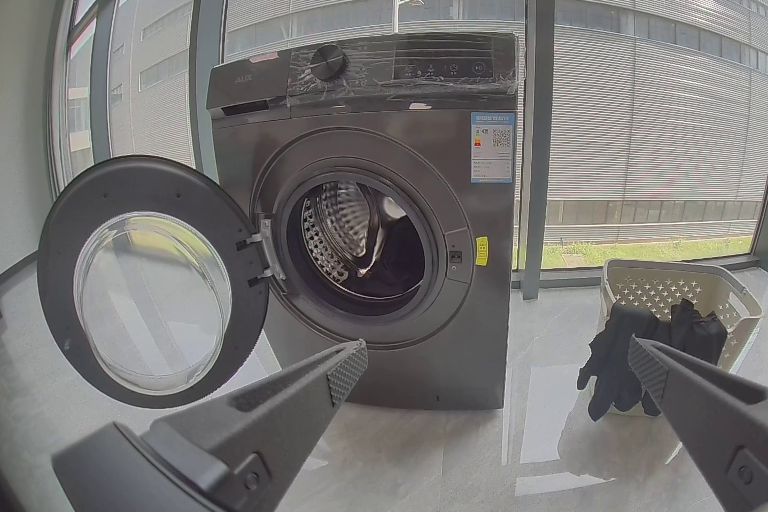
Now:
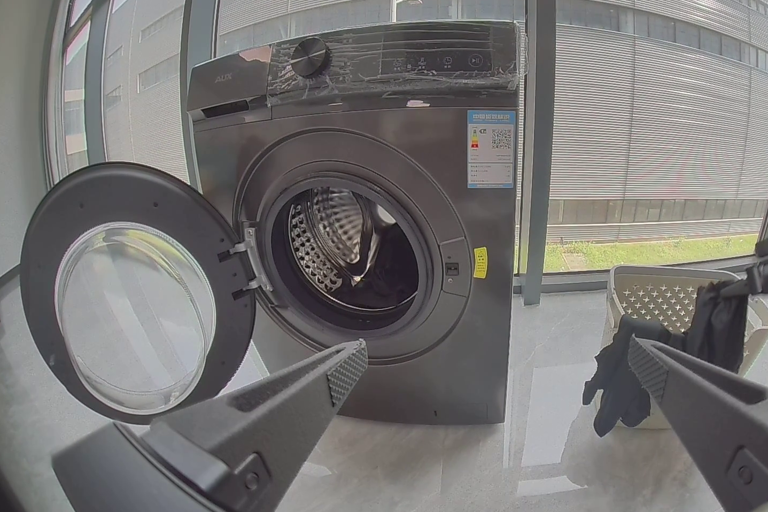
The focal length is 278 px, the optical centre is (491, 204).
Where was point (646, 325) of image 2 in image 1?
[635, 312]
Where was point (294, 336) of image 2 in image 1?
[304, 323]
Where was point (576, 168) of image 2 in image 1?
[577, 167]
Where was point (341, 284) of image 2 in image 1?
[348, 276]
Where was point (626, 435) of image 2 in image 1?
[620, 421]
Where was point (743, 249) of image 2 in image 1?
[740, 250]
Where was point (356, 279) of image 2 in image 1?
[362, 272]
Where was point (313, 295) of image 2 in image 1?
[323, 284]
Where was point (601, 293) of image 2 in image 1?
[597, 288]
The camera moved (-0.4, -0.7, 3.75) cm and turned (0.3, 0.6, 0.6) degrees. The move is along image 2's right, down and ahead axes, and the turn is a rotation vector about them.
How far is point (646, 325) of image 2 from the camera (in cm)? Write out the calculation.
Same point in image 1: (635, 312)
Lens distortion: too large to triangulate
Depth ≈ 43.8 cm
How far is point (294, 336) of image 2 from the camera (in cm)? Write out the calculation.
Same point in image 1: (304, 323)
Lens distortion: too large to triangulate
Depth ≈ 46.7 cm
